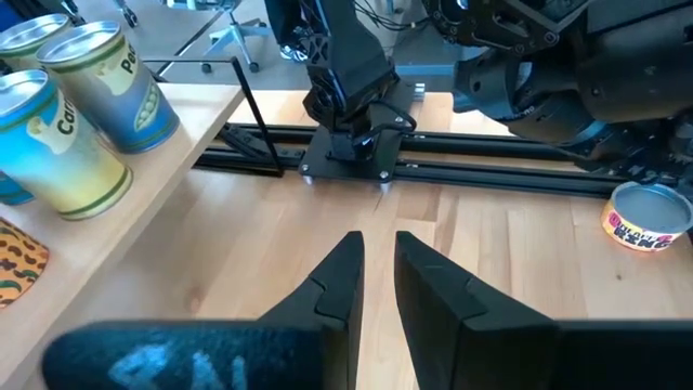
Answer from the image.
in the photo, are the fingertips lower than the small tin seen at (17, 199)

Yes

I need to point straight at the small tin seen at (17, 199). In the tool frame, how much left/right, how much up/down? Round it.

Left 0.31 metres / down 0.06 metres

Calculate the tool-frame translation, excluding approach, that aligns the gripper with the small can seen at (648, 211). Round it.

Right 0.28 metres / down 0.08 metres

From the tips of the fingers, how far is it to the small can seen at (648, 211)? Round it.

0.35 metres

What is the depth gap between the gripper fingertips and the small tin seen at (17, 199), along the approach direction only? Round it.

0.20 metres

